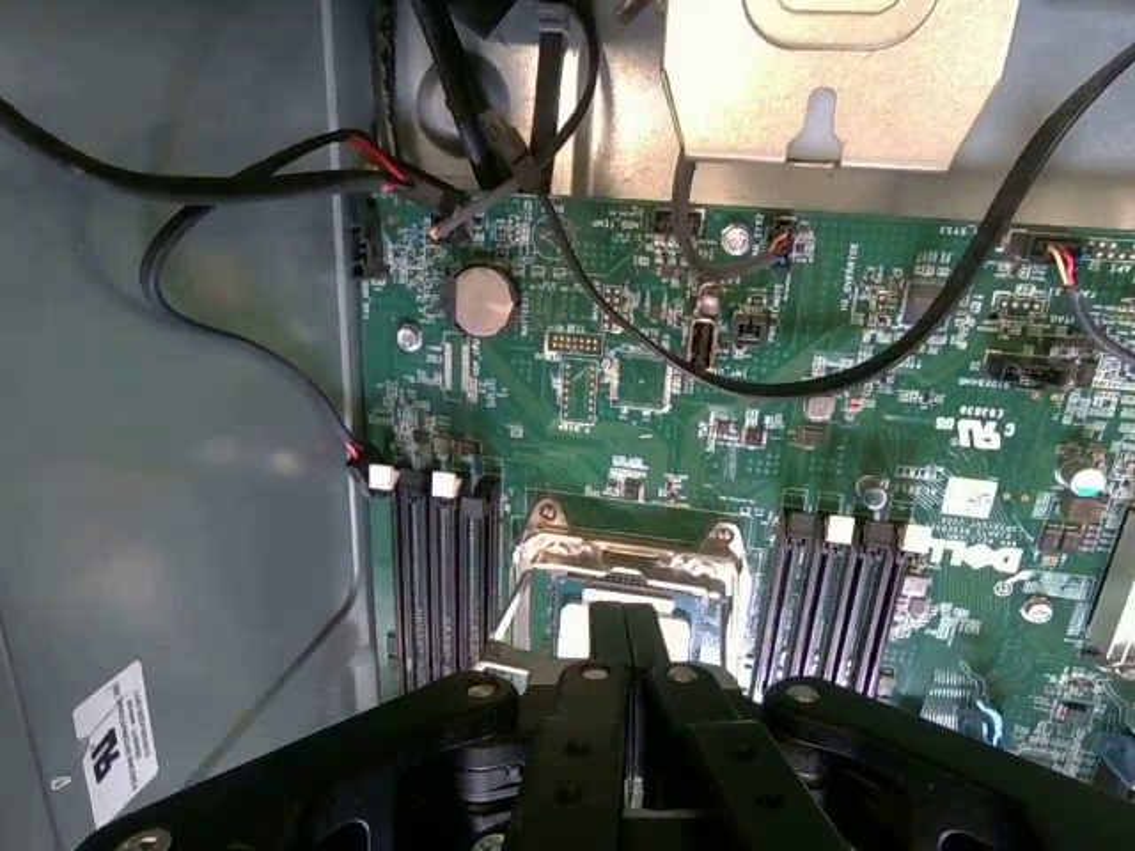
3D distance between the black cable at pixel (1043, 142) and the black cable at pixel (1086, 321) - 1.7 in.
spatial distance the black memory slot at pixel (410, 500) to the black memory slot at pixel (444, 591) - 1.6 in.
